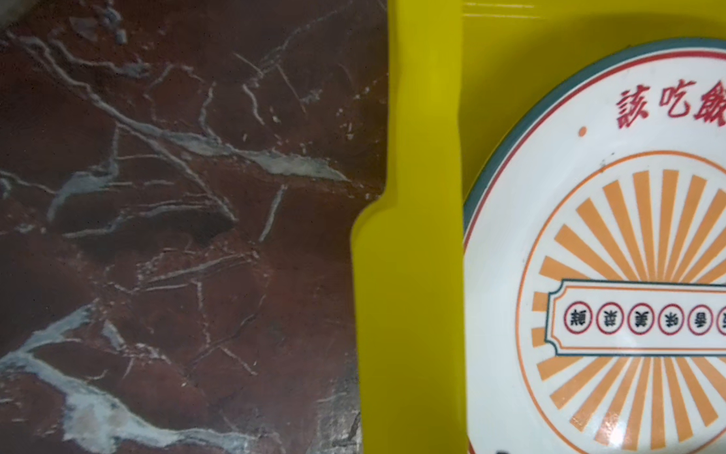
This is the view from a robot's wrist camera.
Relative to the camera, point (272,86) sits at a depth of 6.7 in.
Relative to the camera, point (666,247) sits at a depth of 6.5 in.
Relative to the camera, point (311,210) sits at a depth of 6.8 in.
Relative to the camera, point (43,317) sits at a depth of 6.9 in.
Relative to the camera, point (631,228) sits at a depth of 6.4 in.
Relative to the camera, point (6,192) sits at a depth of 6.8 in.
